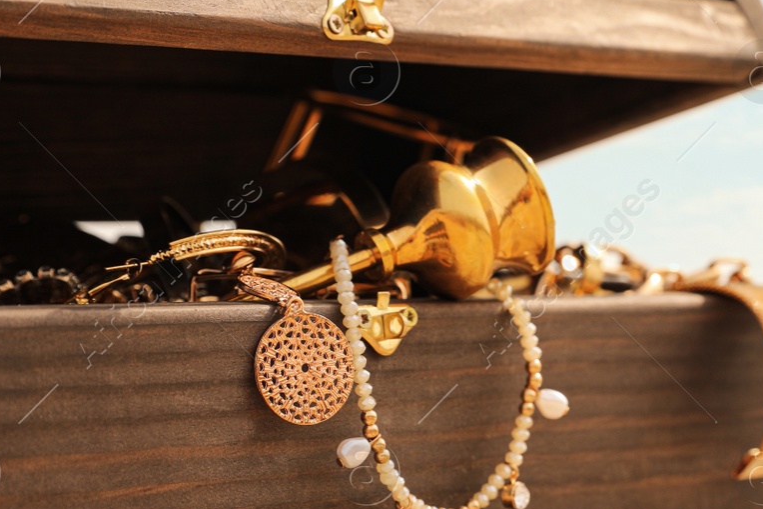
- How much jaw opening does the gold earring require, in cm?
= 2.3
